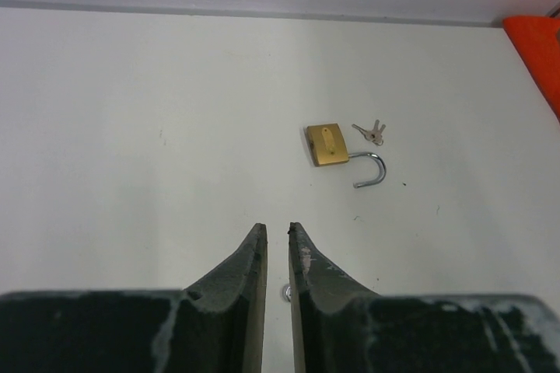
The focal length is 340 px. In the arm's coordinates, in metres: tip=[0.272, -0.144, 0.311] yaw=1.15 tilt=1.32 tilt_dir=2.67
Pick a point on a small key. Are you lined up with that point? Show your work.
Small key: at (372, 135)
Spot straight below the gripper: (237, 301)
Offset right in the picture ≈ 0.205 m
Offset up in the picture ≈ 0.261 m
Picture right, in the arm's axes = (cos(yaw), sin(yaw)) = (cos(1.15), sin(1.15)) = (0.408, 0.913)
Picture up, in the arm's axes = (-sin(yaw), cos(yaw)) = (-0.913, 0.408)
Move = offset right * picture right + offset up * picture up = 0.205 * (0.408, 0.913) + 0.261 * (-0.913, 0.408) = (-0.155, 0.294) m
Goal = tip + move = (0.272, -0.144) + (-0.155, 0.294) = (0.117, 0.150) m
Length of the move = sqrt((-0.155)^2 + 0.294^2) = 0.332 m
Lined up (within 0.02 m)? 0.332 >= 0.02, so no
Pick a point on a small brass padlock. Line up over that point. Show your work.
Small brass padlock: at (326, 141)
Spot straight below the gripper: (237, 301)
Offset right in the picture ≈ 0.121 m
Offset up in the picture ≈ 0.231 m
Picture right, in the arm's axes = (cos(yaw), sin(yaw)) = (cos(1.15), sin(1.15)) = (0.408, 0.913)
Picture up, in the arm's axes = (-sin(yaw), cos(yaw)) = (-0.913, 0.408)
Move = offset right * picture right + offset up * picture up = 0.121 * (0.408, 0.913) + 0.231 * (-0.913, 0.408) = (-0.162, 0.205) m
Goal = tip + move = (0.272, -0.144) + (-0.162, 0.205) = (0.110, 0.061) m
Length of the move = sqrt((-0.162)^2 + 0.205^2) = 0.261 m
Lined up to begin with (within 0.02 m)? 0.261 >= 0.02, so no
